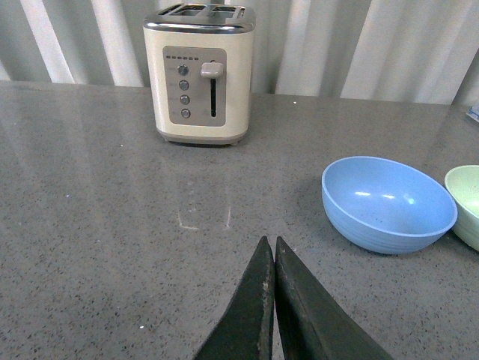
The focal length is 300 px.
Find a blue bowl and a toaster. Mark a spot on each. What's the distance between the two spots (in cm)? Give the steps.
Blue bowl: at (385, 205), depth ≈ 35.8 cm
Toaster: at (198, 44), depth ≈ 38.6 cm
Gap across the image ≈ 30.8 cm
Depth gap = 38.6 − 35.8 = 2.8 cm
Straight-line distance = √(gap across the image² + depth gap²) = √(30.8² + 2.8²) = 30.9 cm
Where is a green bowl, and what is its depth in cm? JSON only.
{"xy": [461, 181], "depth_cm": 35.8}
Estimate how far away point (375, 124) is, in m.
0.60
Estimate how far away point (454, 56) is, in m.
0.64
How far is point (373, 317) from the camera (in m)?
0.26
